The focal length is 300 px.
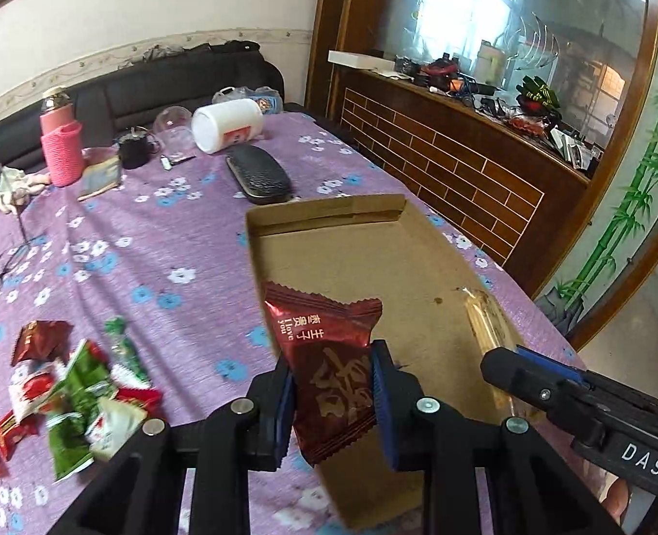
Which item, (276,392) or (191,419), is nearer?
(276,392)

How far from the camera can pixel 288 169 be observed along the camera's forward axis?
0.446 metres

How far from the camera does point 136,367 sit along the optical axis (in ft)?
0.643

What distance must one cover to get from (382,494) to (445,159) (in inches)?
37.93

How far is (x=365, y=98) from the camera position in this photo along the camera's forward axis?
111.0 centimetres

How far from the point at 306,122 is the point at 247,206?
35.6 cm

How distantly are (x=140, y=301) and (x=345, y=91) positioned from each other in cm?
132.8

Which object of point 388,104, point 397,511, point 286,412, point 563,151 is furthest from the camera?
point 388,104

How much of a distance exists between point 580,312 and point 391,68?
1.275 m

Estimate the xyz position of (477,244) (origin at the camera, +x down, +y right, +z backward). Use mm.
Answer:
(-79, 504, -923)

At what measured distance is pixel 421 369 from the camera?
0.237m

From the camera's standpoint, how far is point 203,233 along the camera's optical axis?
0.325 m

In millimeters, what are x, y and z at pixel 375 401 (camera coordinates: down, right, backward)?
(47, 16, -97)

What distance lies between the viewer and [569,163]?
58.8cm

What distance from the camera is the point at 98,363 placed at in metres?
0.183

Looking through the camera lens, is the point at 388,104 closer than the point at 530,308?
No

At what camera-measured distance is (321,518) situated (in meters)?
0.146

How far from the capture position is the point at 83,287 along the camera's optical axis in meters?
0.237

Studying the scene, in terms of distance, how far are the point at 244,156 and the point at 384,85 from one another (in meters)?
0.876

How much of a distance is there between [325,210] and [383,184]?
13.9 cm

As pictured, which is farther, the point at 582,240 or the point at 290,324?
the point at 582,240

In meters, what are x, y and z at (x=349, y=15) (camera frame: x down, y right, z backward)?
(-1.180, 0.089, -1.023)

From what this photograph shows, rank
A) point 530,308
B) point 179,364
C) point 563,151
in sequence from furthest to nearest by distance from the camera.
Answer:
point 563,151, point 530,308, point 179,364
